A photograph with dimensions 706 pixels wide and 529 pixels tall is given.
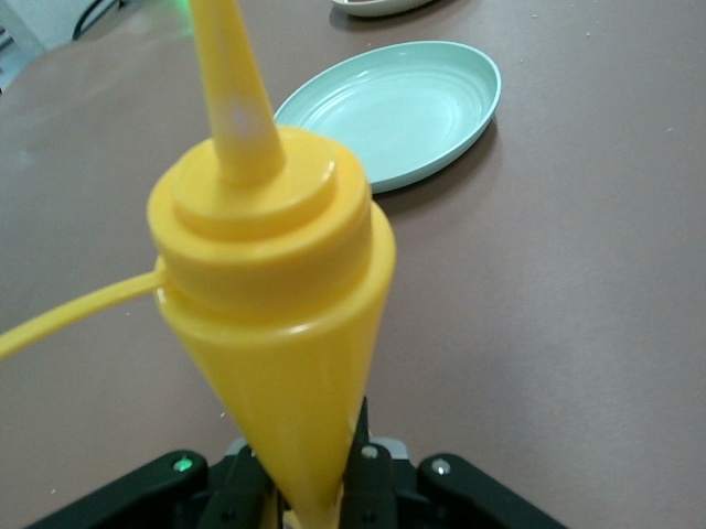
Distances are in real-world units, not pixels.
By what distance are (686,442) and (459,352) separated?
99 mm

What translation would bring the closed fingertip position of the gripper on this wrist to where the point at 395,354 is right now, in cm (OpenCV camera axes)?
(3.3, -1.1, 7.2)

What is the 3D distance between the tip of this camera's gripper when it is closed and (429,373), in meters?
0.08

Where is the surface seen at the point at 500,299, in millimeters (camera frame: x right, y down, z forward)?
(80, 18, 237)

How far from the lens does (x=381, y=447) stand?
119mm

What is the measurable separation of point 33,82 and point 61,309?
742 millimetres

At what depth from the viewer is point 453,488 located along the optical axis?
101 mm

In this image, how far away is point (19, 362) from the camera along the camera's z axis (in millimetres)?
328

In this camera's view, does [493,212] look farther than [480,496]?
Yes

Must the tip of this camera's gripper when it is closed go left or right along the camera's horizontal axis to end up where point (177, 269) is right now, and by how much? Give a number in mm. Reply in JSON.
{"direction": "left", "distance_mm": 16}

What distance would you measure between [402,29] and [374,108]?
0.17m

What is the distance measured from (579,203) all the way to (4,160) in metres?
0.73

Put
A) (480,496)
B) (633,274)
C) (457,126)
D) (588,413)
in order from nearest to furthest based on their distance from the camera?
(480,496)
(588,413)
(633,274)
(457,126)

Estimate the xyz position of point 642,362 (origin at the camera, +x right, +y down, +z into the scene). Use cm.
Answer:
(13.3, 4.4, 19.6)

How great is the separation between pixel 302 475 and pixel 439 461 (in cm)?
3.6

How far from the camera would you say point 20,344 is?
0.32 meters

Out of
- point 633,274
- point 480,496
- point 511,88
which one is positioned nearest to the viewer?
point 480,496

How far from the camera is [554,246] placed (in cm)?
24.8

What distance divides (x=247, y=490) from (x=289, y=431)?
0.99 inches

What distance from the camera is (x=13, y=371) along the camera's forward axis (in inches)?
12.69

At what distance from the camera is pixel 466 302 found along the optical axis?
242 millimetres

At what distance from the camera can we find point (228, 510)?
0.290 ft

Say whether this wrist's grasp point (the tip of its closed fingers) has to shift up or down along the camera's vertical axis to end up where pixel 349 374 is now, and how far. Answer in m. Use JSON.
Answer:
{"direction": "up", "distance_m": 0.039}

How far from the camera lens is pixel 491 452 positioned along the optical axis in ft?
0.63

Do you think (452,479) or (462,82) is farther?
(462,82)

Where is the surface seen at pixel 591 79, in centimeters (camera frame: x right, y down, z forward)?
(18.5, -14.6, 33.1)
